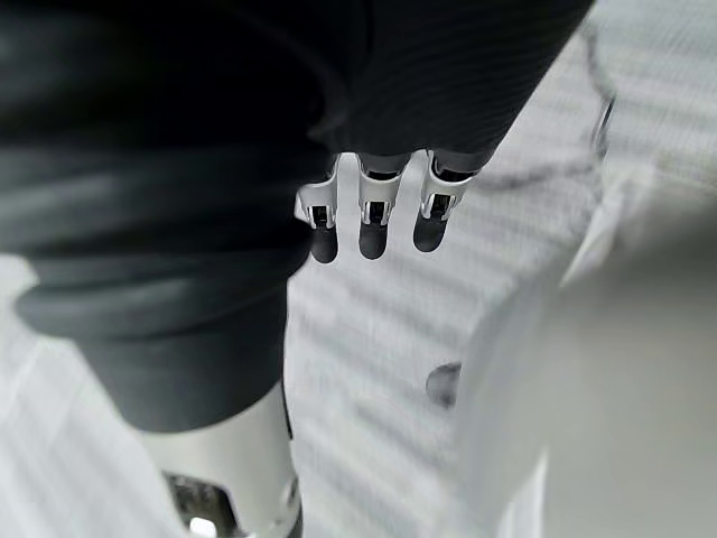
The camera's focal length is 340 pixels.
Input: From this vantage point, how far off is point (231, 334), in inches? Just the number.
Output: 2
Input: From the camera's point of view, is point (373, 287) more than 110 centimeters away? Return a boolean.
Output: False
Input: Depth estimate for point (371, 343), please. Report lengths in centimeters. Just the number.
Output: 58
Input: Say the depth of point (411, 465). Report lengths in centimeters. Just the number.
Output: 52
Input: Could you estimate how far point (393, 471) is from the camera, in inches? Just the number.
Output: 21
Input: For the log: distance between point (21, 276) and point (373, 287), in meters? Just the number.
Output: 1.04
